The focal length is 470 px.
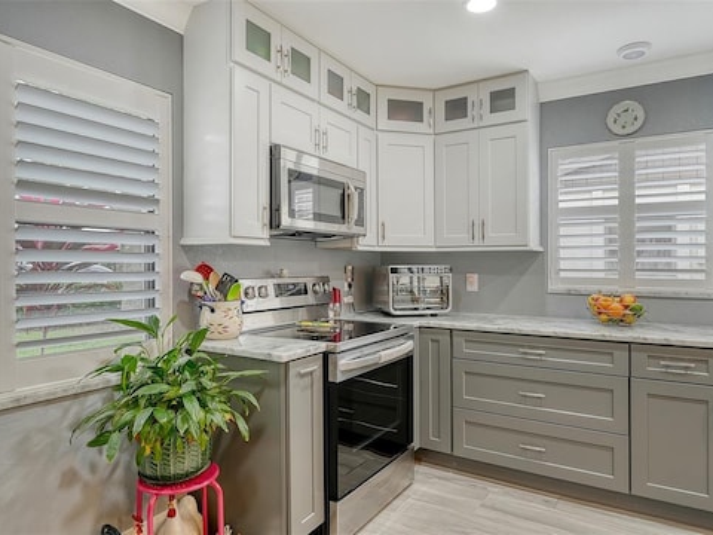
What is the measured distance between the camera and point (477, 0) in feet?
7.18

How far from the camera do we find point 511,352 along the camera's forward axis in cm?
273

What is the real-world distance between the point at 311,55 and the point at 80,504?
2429mm

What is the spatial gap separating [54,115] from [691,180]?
3.34 meters

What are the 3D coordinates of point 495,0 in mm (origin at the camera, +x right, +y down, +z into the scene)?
(656, -1258, 2203)

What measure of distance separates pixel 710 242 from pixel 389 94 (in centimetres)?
222

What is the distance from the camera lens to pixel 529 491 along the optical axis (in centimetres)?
272

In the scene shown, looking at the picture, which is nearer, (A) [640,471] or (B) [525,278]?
(A) [640,471]

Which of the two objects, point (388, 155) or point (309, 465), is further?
point (388, 155)

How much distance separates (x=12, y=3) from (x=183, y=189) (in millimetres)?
914

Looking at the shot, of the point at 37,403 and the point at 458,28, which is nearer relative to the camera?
the point at 37,403

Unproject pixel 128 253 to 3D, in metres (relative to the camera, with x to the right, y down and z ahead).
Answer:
(-1.00, -0.06, 2.08)

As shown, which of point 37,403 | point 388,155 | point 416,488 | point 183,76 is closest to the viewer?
point 37,403

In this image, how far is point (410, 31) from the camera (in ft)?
8.31

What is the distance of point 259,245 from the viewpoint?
2567 millimetres

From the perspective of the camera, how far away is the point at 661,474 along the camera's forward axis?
2347mm

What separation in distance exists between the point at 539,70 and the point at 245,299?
233cm

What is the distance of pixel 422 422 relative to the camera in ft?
9.85

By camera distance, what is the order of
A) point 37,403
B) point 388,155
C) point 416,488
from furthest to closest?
point 388,155 > point 416,488 > point 37,403

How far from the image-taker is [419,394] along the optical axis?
3001 mm

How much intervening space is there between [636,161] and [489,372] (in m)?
1.64

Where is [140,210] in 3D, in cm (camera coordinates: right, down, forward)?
(-97, -26, 214)

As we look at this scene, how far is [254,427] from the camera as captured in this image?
2.07 meters
